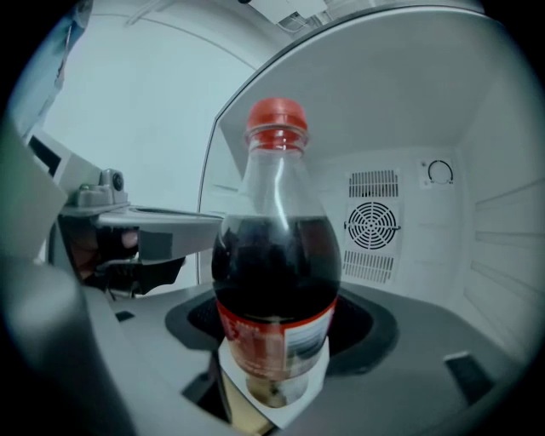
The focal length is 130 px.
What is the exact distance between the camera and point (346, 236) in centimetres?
21.9

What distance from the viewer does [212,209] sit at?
0.589ft

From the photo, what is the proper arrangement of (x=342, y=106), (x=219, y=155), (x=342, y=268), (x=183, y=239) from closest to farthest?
1. (x=183, y=239)
2. (x=342, y=106)
3. (x=219, y=155)
4. (x=342, y=268)

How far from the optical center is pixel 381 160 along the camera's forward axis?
177 millimetres

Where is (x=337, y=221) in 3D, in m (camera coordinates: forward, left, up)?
(0.235, -0.121, -0.011)

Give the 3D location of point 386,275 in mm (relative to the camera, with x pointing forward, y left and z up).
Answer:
(163, -186, -99)

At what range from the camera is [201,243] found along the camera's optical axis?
8.9 centimetres

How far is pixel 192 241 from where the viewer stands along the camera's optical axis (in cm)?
8.3

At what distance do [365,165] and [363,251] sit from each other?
0.512 ft

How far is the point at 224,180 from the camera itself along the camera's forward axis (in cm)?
18.8

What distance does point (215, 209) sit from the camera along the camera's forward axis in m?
0.183

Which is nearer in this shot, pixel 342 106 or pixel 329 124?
pixel 342 106

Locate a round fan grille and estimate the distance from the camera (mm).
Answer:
(371, 223), 185 mm

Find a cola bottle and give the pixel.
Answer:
(277,255)

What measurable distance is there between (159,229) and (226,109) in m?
0.188

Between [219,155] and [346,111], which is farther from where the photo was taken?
[219,155]

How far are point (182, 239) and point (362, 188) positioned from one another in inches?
10.40

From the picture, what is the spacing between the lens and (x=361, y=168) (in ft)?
0.671

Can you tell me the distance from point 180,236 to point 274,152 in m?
0.090
